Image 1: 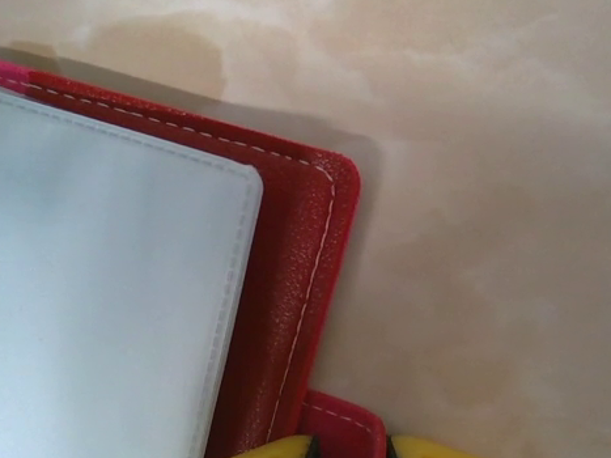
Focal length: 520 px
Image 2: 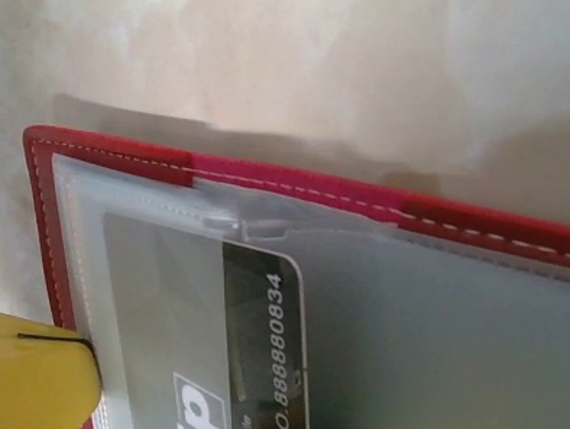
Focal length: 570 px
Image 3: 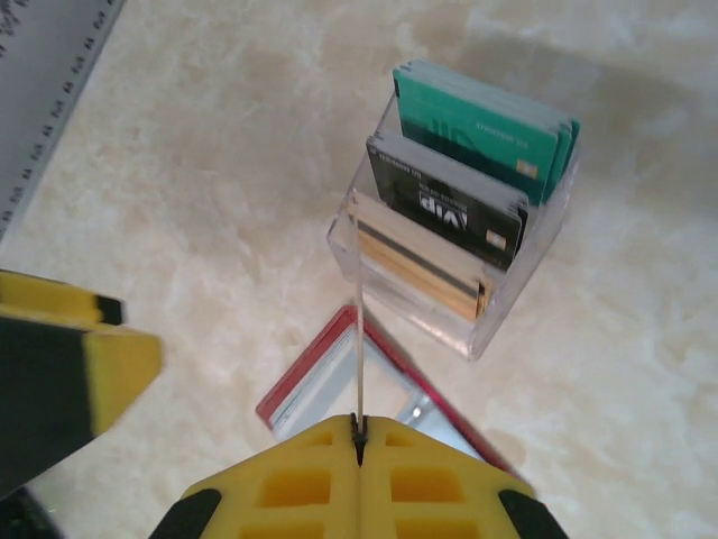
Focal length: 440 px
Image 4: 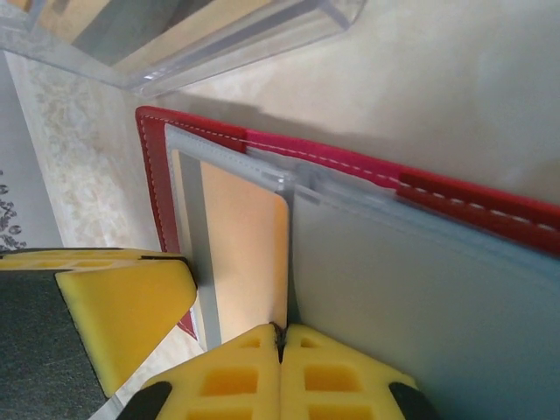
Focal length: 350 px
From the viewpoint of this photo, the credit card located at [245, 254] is 9.2 cm away.
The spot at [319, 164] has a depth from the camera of 7.2 cm.
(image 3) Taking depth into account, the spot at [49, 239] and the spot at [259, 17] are 30.6 cm apart.
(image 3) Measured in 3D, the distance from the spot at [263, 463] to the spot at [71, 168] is 49.4 cm.
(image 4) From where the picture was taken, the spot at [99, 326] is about 8.9 cm away.
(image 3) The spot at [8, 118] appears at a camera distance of 50.0 cm.
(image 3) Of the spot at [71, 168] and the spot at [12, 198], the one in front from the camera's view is the spot at [71, 168].
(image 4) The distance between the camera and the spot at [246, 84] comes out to 9.1 cm.
